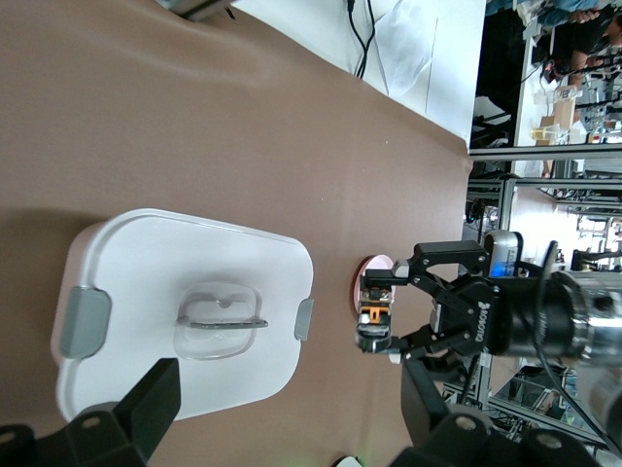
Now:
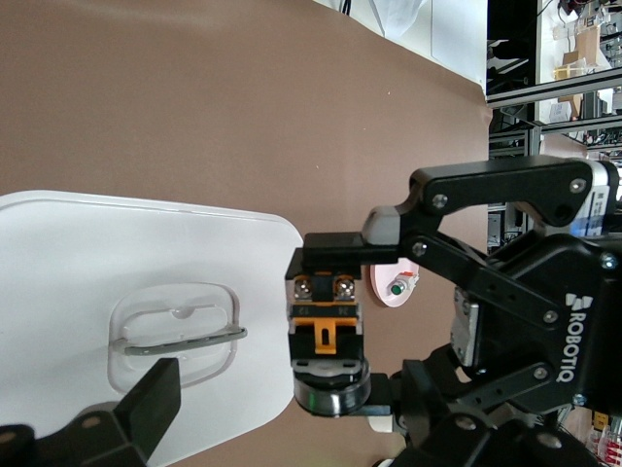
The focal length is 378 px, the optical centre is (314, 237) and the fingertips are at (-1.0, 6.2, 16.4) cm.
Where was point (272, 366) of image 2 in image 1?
[277, 353]
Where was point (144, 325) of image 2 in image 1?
[199, 309]
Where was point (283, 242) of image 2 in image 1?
[296, 259]
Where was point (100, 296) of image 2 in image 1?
[175, 285]
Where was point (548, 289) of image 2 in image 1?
[470, 299]
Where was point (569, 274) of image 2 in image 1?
[479, 293]
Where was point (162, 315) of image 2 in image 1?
[211, 303]
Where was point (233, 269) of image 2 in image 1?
[261, 277]
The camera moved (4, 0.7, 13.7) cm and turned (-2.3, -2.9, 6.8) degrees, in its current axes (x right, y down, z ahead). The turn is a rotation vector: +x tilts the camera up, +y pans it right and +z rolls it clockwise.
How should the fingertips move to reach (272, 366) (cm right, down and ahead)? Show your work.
Same point in image 1: (277, 353)
Lens distortion: small
Without the rotation = (277, 353) rotated by (2.3, 2.9, -6.8) degrees = (309, 339)
Parallax in x = 309 - 272 = 37 px
Pixels from centre = 309 - 314 = -5 px
Depth = (focal length · move right - pixels from centre · move ahead) / parallax = (378 · 4 - (-5) · 13.7) / 37 = (1512 - (-68.5)) / 37 = 1580.5 / 37 = 42.7 cm
Right of the camera = (x - centre x) · depth / focal length = (272 - 314) · 42.7 / 378 = -4.7 cm
Down from the camera = (y - centre y) · depth / focal length = (366 - 237) · 42.7 / 378 = 14.6 cm
Offset = (right, down, depth) - fingertips = (-4.7, 14.6, 42.7) - (-1.0, 6.2, 16.4) = (-3.7, 8.4, 26.3) cm
Would closing now pinch that exact spot? no
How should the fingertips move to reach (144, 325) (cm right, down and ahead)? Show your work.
Same point in image 1: (199, 309)
Lens distortion: small
Without the rotation = (199, 309) rotated by (2.3, 2.9, -6.8) degrees = (229, 304)
Parallax in x = 229 - 144 = 85 px
Pixels from centre = 229 - 314 = -85 px
Depth = (focal length · move right - pixels from centre · move ahead) / parallax = (378 · 4 - (-85) · 13.7) / 85 = (1512 - (-1164.5)) / 85 = 2676.5 / 85 = 31.5 cm
Right of the camera = (x - centre x) · depth / focal length = (144 - 314) · 31.5 / 378 = -14.2 cm
Down from the camera = (y - centre y) · depth / focal length = (325 - 237) · 31.5 / 378 = 7.3 cm
Offset = (right, down, depth) - fingertips = (-14.2, 7.3, 31.5) - (-1.0, 6.2, 16.4) = (-13.2, 1.1, 15.1) cm
Would closing now pinch that exact spot? no
